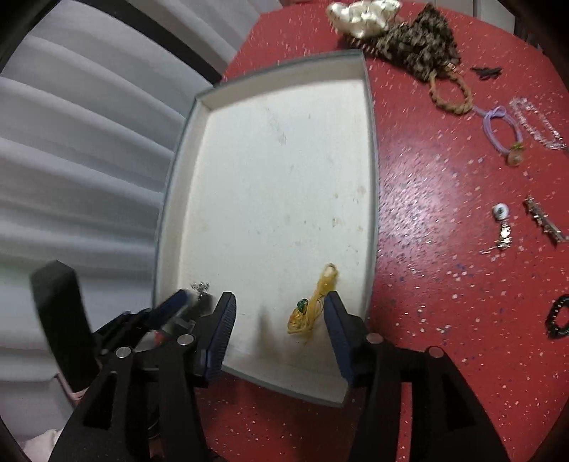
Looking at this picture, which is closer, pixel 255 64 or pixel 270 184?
pixel 270 184

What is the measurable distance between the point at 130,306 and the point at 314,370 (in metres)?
0.45

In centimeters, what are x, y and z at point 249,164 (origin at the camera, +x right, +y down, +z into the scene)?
(-2.8, -7.9, 20.9)

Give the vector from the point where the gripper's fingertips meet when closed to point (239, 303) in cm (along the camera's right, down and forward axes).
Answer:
(-3.6, 1.9, 6.3)

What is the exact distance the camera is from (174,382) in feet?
0.18

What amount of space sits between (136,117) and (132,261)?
0.915 ft

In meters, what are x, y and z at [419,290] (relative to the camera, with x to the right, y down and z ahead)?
(0.100, 0.034, 0.129)

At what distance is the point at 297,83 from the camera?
0.621ft

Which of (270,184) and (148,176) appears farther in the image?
(148,176)

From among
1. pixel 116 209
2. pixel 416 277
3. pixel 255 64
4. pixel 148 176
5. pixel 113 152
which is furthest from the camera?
pixel 148 176

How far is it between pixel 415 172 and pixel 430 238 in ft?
0.17

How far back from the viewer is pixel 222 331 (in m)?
0.09

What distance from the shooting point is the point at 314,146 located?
0.18 m

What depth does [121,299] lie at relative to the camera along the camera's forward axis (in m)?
0.39

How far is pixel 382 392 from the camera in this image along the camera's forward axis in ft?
0.17

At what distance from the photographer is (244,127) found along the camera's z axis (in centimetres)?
22.1

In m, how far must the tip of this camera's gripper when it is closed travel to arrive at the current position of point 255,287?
0.06

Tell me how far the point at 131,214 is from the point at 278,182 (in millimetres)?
314

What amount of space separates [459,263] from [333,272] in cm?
9.8

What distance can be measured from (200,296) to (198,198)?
11.1cm

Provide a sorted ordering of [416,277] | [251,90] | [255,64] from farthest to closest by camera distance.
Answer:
[255,64], [251,90], [416,277]

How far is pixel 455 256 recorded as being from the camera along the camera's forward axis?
4.65 inches

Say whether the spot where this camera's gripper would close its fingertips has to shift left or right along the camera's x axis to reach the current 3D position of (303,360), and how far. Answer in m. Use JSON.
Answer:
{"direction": "right", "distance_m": 0.019}

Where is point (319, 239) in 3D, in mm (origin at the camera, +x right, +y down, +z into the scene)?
(32, -3, 166)

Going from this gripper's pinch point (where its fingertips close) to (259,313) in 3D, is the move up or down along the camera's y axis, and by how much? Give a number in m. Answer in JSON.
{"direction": "down", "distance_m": 0.025}

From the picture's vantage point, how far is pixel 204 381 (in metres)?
0.07

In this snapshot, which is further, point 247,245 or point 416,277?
point 247,245
